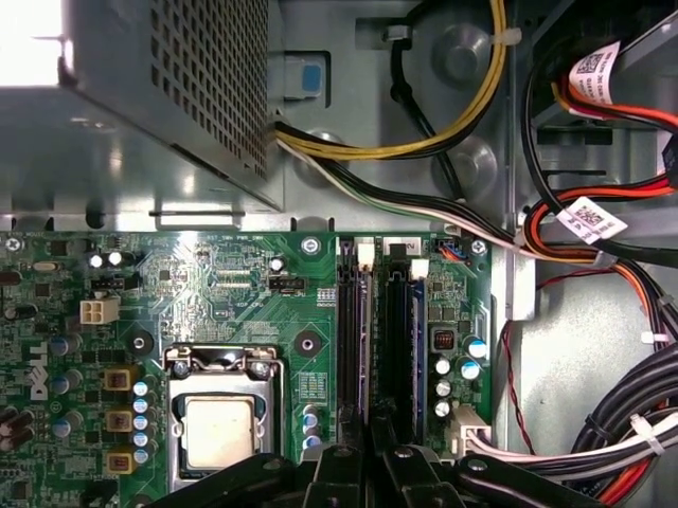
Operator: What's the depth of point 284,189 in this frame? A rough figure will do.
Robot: ~192 millimeters
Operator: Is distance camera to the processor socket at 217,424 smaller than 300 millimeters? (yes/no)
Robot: yes
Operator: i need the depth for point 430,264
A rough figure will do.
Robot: ~182 millimeters
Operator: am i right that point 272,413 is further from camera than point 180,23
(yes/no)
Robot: yes
